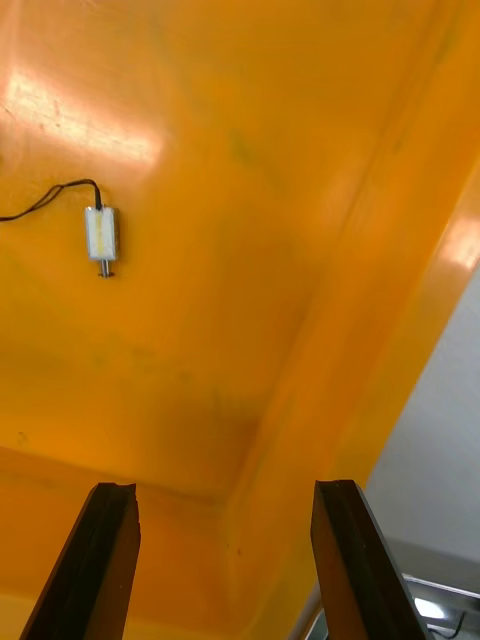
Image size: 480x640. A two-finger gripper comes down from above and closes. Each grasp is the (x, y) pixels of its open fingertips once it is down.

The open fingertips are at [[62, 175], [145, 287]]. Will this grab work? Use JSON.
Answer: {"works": true}

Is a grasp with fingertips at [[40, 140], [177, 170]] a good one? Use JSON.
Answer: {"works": false, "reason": "misses"}

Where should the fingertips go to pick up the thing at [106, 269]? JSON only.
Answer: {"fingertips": [[66, 234], [144, 233]]}

